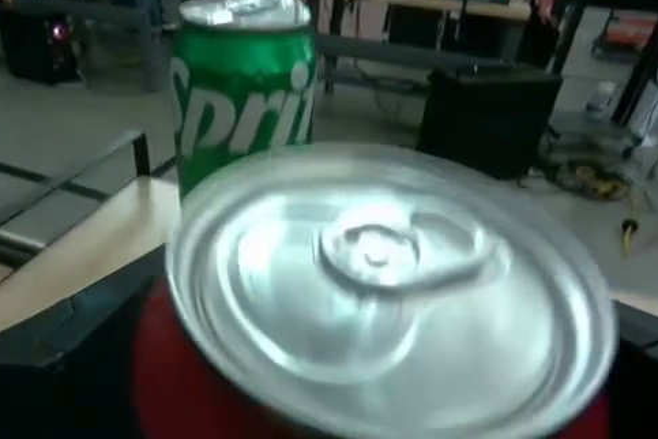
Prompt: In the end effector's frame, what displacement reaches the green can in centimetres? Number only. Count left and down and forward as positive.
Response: (2.9, -3.5, 8.3)

